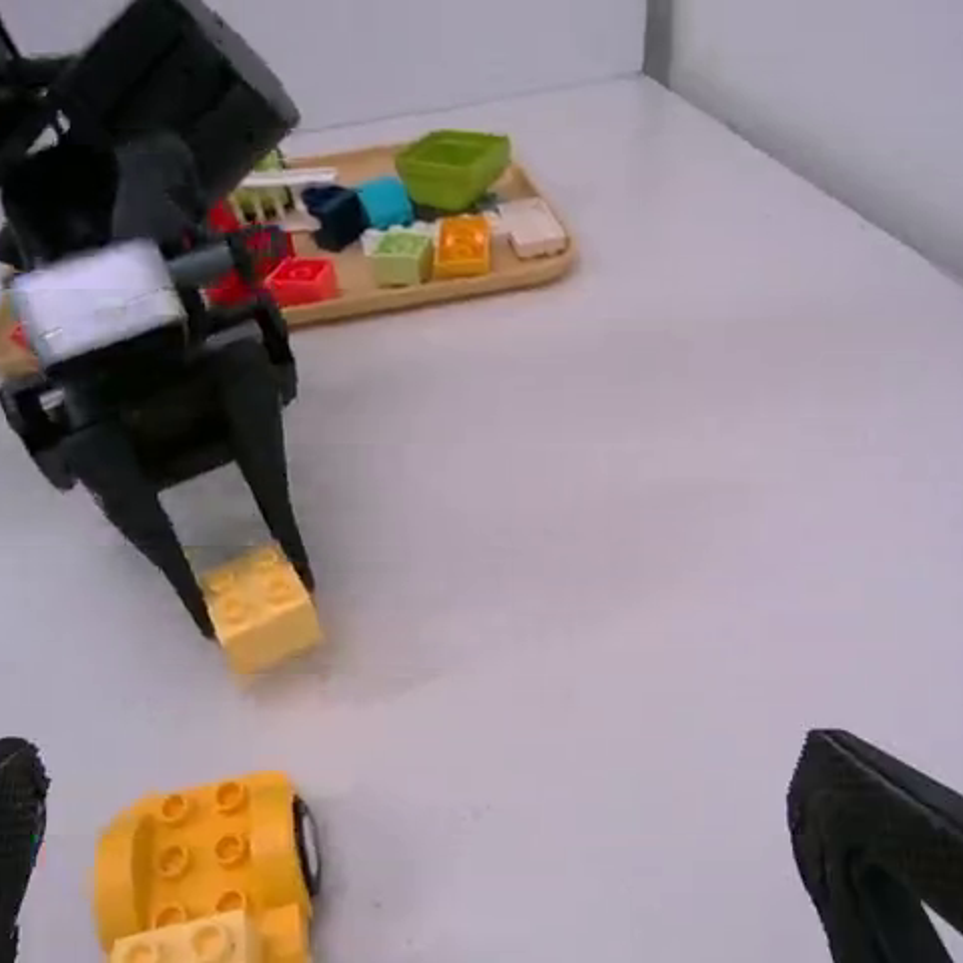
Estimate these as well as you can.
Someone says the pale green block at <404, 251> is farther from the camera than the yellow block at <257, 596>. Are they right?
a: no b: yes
b: yes
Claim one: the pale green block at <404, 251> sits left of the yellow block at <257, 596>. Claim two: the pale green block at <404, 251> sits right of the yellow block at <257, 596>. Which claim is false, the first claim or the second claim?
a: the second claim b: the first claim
b: the first claim
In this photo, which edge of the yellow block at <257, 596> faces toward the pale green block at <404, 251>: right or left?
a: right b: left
a: right
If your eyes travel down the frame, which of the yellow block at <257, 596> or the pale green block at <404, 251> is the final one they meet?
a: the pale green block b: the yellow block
b: the yellow block
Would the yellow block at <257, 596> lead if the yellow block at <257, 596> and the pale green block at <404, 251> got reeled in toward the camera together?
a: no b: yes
b: yes
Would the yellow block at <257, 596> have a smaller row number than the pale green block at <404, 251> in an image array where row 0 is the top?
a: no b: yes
a: no
